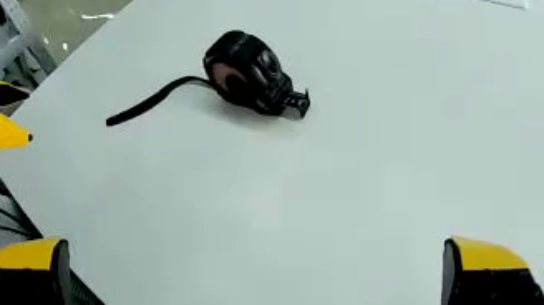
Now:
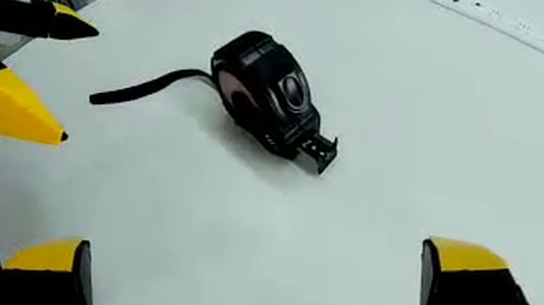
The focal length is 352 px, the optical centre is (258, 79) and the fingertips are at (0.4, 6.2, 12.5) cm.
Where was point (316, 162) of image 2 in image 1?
[298, 110]
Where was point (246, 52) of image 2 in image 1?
[229, 45]
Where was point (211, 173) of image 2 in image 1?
[221, 145]
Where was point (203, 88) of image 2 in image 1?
[197, 89]
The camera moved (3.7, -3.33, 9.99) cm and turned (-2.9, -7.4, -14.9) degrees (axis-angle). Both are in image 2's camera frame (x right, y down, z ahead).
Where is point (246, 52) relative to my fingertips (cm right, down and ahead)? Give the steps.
Same point in image 1: (229, 45)
Lens distortion: small
Without the rotation = (229, 45) rotated by (2.9, 7.4, 14.9) degrees = (286, 27)
Disparity in x = 286 - 246 = 40 px
Pixels from centre = 286 - 258 = 28 px
Depth = (focal length * move right - pixels from centre * move ahead) / disparity = (352 * 3.7 - 28 * 9.99) / 40 = (1302.4 - 279.72) / 40 = 1022.68 / 40 = 25.6 cm
Right of the camera = (x - centre x) * depth / focal length = (246 - 258) * 25.6 / 352 = -0.9 cm
Down from the camera = (y - centre y) * depth / focal length = (52 - 79) * 25.6 / 352 = -2.0 cm
From the fingertips = (right, down, depth) - fingertips = (-0.9, -2.0, 25.6) - (0.4, 6.2, 12.5) = (-1.3, -8.2, 13.1) cm
Between the fingers? no
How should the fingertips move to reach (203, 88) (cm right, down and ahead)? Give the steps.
Same point in image 1: (197, 89)
Lens distortion: small
Without the rotation = (197, 89) rotated by (2.9, 7.4, 14.9) degrees = (244, 61)
Disparity in x = 244 - 203 = 41 px
Pixels from centre = 244 - 258 = -14 px
Depth = (focal length * move right - pixels from centre * move ahead) / disparity = (352 * 3.7 - (-14) * 9.99) / 41 = (1302.4 - (-139.86)) / 41 = 1442.26 / 41 = 35.2 cm
Right of the camera = (x - centre x) * depth / focal length = (203 - 258) * 35.2 / 352 = -5.5 cm
Down from the camera = (y - centre y) * depth / focal length = (88 - 79) * 35.2 / 352 = 0.9 cm
From the fingertips = (right, down, depth) - fingertips = (-5.5, 0.9, 35.2) - (0.4, 6.2, 12.5) = (-5.9, -5.3, 22.7) cm
Between the fingers? no
